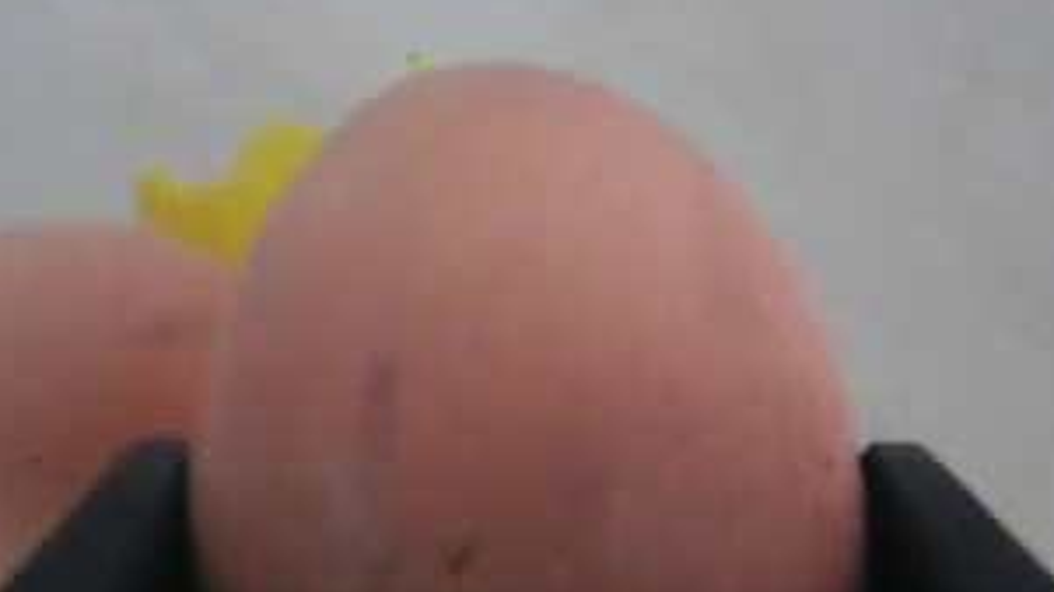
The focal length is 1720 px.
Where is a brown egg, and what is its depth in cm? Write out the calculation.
Location: (534, 523)
Endpoints: (197, 537), (859, 537)
Span in the image = 859 - 197 = 662 px
Real span: about 3.9 cm
Distance = focal length * real span / span in the image = 1720 * 3.9 / 662 = 10.1 cm
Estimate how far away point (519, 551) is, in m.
0.092
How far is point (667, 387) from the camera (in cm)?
9.7
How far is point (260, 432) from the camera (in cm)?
9.9
